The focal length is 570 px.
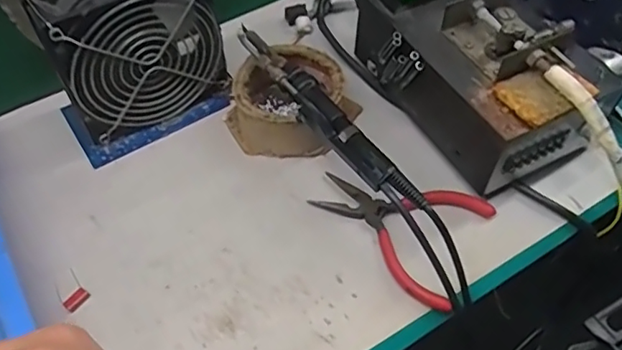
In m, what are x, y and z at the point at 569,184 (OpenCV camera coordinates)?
(0.195, 0.007, 0.430)

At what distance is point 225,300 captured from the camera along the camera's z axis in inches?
14.80

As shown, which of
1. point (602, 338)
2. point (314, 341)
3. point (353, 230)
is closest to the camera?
point (314, 341)

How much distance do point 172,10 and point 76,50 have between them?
0.071 metres

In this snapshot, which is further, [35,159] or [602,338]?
[602,338]

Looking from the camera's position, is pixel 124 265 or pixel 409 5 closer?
pixel 124 265

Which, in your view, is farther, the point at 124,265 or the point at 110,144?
the point at 110,144

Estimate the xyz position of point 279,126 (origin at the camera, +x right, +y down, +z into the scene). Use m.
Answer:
(-0.023, -0.036, 0.419)

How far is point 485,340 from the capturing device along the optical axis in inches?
23.55

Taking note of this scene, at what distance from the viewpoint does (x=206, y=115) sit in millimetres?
472

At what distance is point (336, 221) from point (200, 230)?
97 millimetres

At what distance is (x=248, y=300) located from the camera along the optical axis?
37.8 centimetres

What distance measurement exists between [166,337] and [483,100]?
259mm

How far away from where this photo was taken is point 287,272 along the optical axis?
389 mm

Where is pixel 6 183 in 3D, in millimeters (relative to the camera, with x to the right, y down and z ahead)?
(-226, 6, 424)

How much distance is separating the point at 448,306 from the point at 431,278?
22mm

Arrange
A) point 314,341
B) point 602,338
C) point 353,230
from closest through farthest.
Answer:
point 314,341 → point 353,230 → point 602,338

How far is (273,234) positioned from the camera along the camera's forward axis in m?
0.405

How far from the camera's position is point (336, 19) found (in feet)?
1.760

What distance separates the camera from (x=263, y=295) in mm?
380

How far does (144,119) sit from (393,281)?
0.226 metres

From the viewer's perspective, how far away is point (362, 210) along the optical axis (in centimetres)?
41.1

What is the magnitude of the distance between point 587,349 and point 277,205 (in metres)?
0.431
